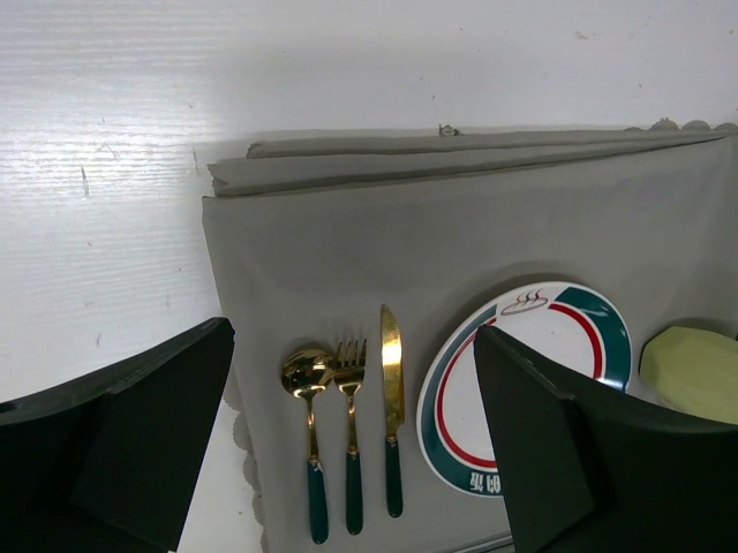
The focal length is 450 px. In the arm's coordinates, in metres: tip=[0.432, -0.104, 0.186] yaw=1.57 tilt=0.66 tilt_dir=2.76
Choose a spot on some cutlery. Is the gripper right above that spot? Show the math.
Cutlery: at (349, 360)
Where the gripper would land: (294, 245)
Offset right in the picture ≈ 0.038 m
Offset up in the picture ≈ -0.088 m
Picture right, in the arm's axes = (cos(yaw), sin(yaw)) = (cos(1.57), sin(1.57)) = (0.001, 1.000)
Picture up, in the arm's axes = (-sin(yaw), cos(yaw)) = (-1.000, 0.001)
Move = offset right × picture right + offset up × picture up = 0.038 × (0.001, 1.000) + (-0.088) × (-1.000, 0.001) = (0.088, 0.038) m
Goal = tip + move = (0.432, -0.104) + (0.088, 0.038) = (0.520, -0.066) m
Length of the move = √(0.088² + 0.038²) = 0.096 m
Lined up (within 0.02 m)? 0.096 ≥ 0.02, so no
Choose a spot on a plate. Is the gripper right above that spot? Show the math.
Plate: at (567, 322)
Where the gripper would land: (294, 245)
Offset right in the picture ≈ 0.222 m
Offset up in the picture ≈ -0.076 m
Picture right, in the arm's axes = (cos(yaw), sin(yaw)) = (cos(1.57), sin(1.57)) = (0.001, 1.000)
Picture up, in the arm's axes = (-sin(yaw), cos(yaw)) = (-1.000, 0.001)
Move = offset right × picture right + offset up × picture up = 0.222 × (0.001, 1.000) + (-0.076) × (-1.000, 0.001) = (0.076, 0.222) m
Goal = tip + move = (0.432, -0.104) + (0.076, 0.222) = (0.508, 0.118) m
Length of the move = √(0.076² + 0.222²) = 0.235 m
Lined up (within 0.02 m)? 0.235 ≥ 0.02, so no
